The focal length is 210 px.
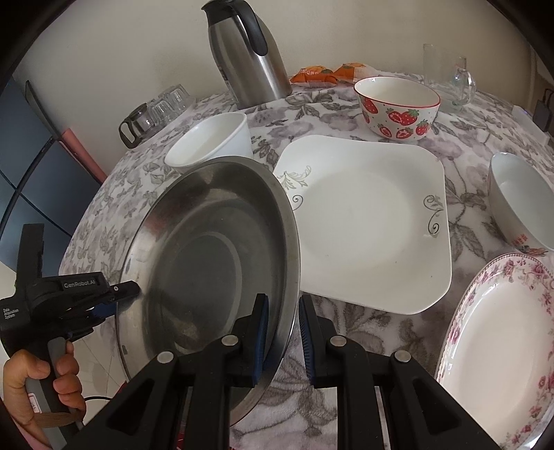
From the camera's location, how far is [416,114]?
161mm

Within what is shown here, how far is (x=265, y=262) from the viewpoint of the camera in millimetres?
142

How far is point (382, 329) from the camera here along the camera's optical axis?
0.427 feet

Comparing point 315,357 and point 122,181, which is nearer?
point 315,357

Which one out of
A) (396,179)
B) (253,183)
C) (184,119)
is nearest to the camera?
(253,183)

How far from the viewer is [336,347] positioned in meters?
0.071

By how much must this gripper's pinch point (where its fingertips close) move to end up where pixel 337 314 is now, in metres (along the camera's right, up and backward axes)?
(0.040, -0.015, -0.017)

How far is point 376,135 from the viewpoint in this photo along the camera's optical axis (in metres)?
0.228

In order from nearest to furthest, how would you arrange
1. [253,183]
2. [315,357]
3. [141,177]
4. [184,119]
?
[315,357] < [253,183] < [141,177] < [184,119]

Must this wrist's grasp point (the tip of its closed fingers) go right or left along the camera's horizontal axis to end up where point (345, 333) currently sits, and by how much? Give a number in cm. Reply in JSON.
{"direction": "right", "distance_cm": 4.5}

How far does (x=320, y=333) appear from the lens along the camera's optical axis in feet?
0.271

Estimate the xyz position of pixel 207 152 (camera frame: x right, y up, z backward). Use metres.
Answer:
(-0.110, 0.139, -0.287)

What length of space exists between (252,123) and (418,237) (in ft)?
1.013

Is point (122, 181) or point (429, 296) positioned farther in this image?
point (122, 181)

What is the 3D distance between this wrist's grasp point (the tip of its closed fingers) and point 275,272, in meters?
0.020

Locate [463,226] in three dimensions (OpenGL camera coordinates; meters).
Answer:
(0.167, 0.016, -0.141)

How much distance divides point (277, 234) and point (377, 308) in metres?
0.078

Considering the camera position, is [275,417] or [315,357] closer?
[315,357]

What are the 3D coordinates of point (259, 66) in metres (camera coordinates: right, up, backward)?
(-0.040, 0.326, -0.288)

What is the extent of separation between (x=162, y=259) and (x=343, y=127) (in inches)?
11.11

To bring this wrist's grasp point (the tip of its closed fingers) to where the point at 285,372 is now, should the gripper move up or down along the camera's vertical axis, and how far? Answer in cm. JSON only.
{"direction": "down", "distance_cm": 5.7}

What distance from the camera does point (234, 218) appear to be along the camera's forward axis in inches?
6.80

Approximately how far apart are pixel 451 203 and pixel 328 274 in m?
0.143

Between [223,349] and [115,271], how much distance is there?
293mm

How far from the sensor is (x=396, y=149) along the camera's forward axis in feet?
0.574

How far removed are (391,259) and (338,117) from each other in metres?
0.236

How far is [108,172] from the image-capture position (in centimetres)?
107.3
